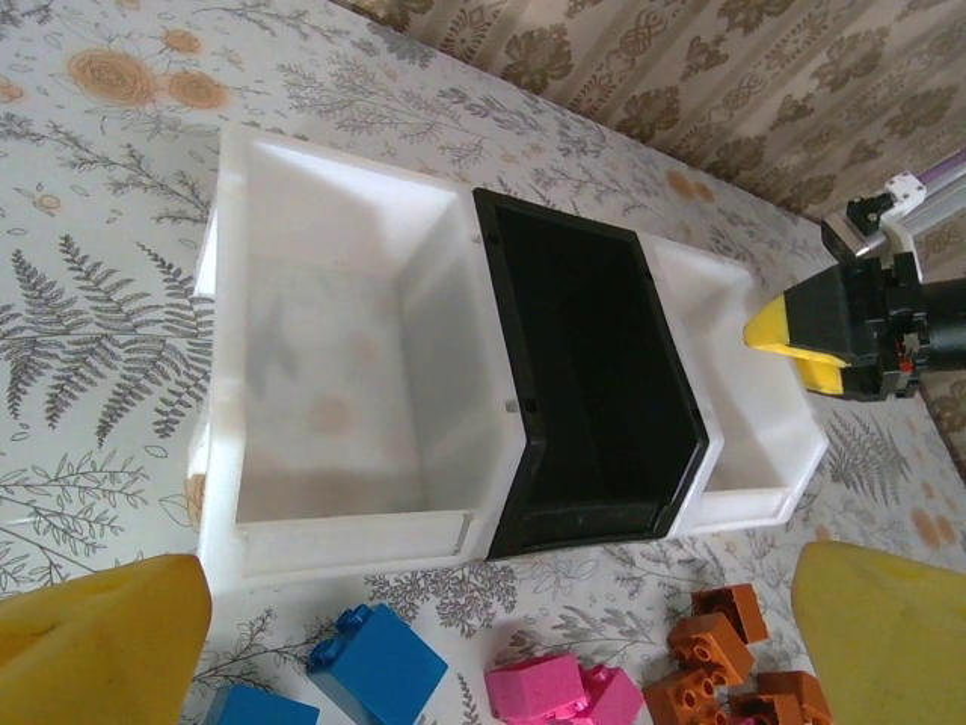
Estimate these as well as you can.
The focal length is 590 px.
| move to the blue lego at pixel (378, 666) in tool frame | left: 1.7 inches, down: 5.1 inches, forward: 3.2 inches |
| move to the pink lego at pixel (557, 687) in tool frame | right: 1.1 inches, down: 6.6 inches, forward: 3.9 inches |
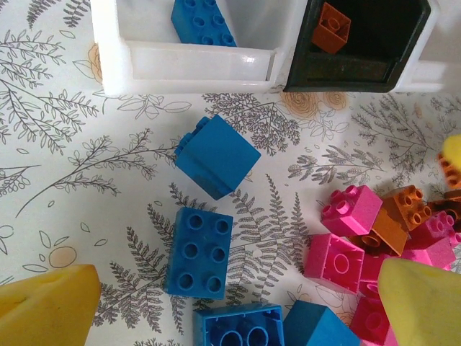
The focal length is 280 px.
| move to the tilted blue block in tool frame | left: 0.5 inches, up: 0.3 inches, forward: 3.3 inches |
